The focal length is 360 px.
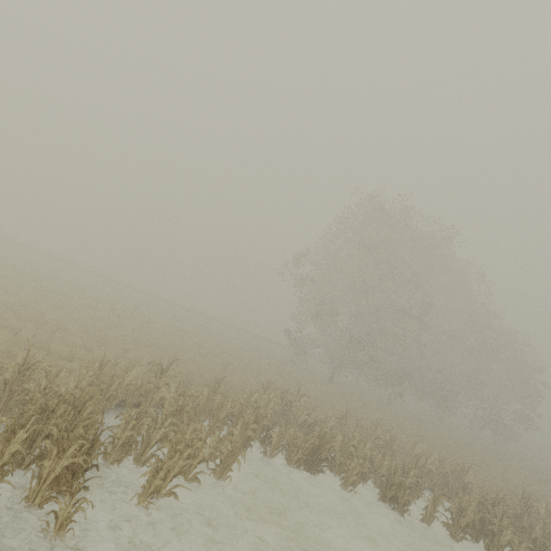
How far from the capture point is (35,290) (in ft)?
74.1

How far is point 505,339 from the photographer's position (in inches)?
1366

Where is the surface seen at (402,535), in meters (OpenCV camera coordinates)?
(4.19, 8.57, 11.87)

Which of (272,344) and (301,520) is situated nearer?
(301,520)

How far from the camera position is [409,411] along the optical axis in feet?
114

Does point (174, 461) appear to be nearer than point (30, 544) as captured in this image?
No

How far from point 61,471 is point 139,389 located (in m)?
4.67

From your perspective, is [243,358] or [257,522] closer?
[257,522]

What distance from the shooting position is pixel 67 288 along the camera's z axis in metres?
27.4

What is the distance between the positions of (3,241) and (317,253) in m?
33.7

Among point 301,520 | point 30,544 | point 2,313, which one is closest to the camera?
point 30,544

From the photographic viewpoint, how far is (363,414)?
2457 centimetres

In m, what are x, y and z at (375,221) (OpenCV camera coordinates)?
(8.50, -4.55, 29.84)

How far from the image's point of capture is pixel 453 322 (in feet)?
108

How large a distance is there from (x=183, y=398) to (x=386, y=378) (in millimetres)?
22130

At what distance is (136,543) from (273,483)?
5626 millimetres

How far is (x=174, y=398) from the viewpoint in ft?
35.9

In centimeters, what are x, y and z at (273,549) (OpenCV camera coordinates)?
(-2, 670, 893)

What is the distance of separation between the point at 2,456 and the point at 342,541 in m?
9.01

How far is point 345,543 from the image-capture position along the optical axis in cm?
1036

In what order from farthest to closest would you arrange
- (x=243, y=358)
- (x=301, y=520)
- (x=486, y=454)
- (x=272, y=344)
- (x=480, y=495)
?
(x=272, y=344), (x=486, y=454), (x=243, y=358), (x=480, y=495), (x=301, y=520)

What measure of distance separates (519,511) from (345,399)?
48.5 feet
